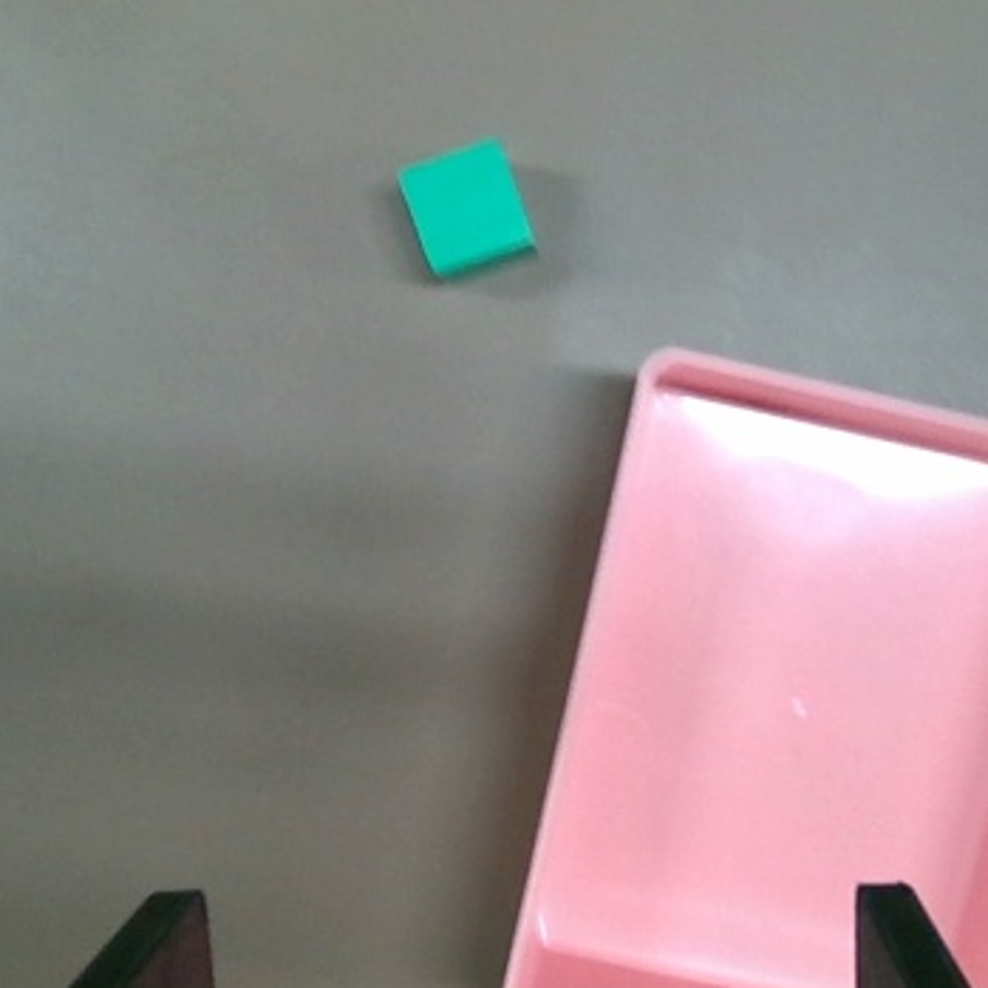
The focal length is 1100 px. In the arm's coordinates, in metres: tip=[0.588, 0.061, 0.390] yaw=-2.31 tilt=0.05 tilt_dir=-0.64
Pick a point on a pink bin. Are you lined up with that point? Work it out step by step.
Pink bin: at (879, 612)
Going straight down, the gripper lands at: (582, 566)
Gap right in the picture ≈ 0.152 m
Gap up in the picture ≈ -0.026 m
Picture right, in the arm's axes = (cos(yaw), sin(yaw)) = (cos(-2.31), sin(-2.31)) = (-0.674, -0.739)
Picture up, in the arm's axes = (-sin(yaw), cos(yaw)) = (0.739, -0.674)
Move = gap right × picture right + gap up × picture up = 0.152 × (-0.674, -0.739) + (-0.026) × (0.739, -0.674) = (-0.122, -0.095) m
New position = tip + move = (0.588, 0.061) + (-0.122, -0.095) = (0.466, -0.034) m
Distance to move = √((-0.122)² + (-0.095)²) = 0.155 m
Lined up (within 0.02 m)? 0.155 ≥ 0.02, so no
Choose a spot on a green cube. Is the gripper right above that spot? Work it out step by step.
Green cube: at (465, 202)
Going straight down, the gripper lands at: (582, 566)
Gap right in the picture ≈ -0.048 m
Gap up in the picture ≈ 0.173 m
Picture right, in the arm's axes = (cos(yaw), sin(yaw)) = (cos(-2.31), sin(-2.31)) = (-0.674, -0.739)
Picture up, in the arm's axes = (-sin(yaw), cos(yaw)) = (0.739, -0.674)
Move = gap right × picture right + gap up × picture up = -0.048 × (-0.674, -0.739) + 0.173 × (0.739, -0.674) = (0.160, -0.081) m
New position = tip + move = (0.588, 0.061) + (0.160, -0.081) = (0.748, -0.020) m
Distance to move = √(0.160² + (-0.081)²) = 0.179 m
Lined up (within 0.02 m)? 0.179 ≥ 0.02, so no
